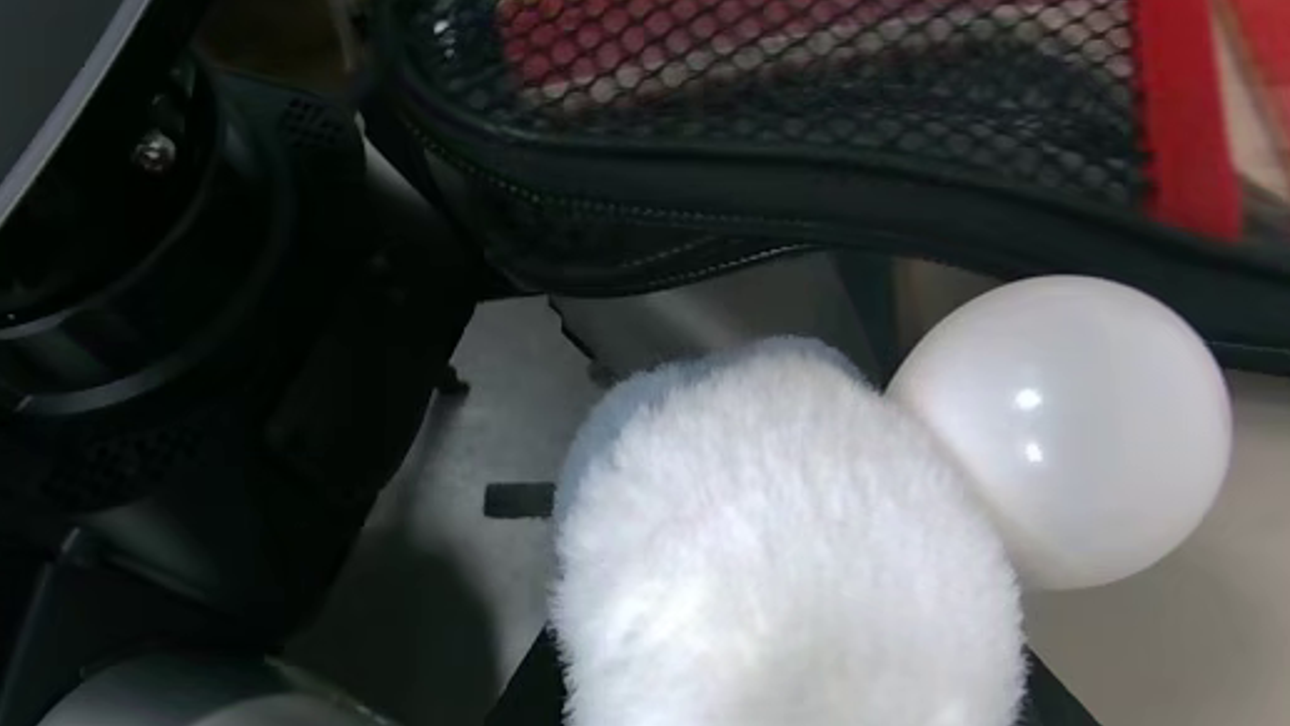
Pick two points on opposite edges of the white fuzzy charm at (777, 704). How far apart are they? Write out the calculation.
Physical span ≈ 3.3 cm
Edge pixels: (566, 723), (1023, 684)
Apparent span = sqrt((1023 - 566)^2 + (723 - 684)^2) = 459 px
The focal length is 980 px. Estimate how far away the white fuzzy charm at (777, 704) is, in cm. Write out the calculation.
Distance from the camera = focal length * physical span / apparent span = 980 * 3.3 / 459 = 7.0 cm
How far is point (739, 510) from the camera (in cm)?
6.9
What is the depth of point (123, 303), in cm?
18.8
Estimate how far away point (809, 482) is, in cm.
7.0
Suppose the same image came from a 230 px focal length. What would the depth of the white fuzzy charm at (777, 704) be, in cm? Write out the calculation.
Distance from the camera = focal length * physical span / apparent span = 230 * 3.3 / 459 = 1.7 cm
